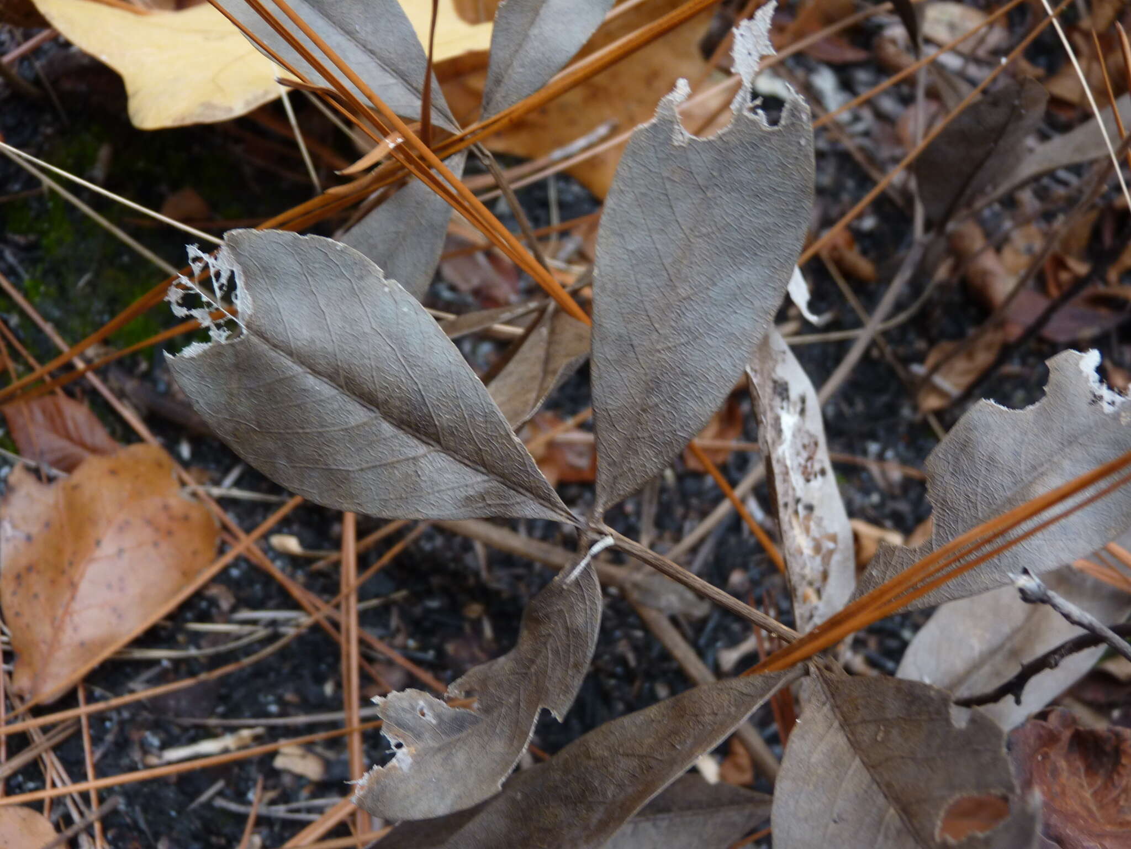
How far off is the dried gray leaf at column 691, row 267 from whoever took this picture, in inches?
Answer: 5.5 inches.
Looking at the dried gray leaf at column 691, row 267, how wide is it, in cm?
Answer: 2.2 centimetres.
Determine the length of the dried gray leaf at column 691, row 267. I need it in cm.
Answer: 6.3 centimetres.
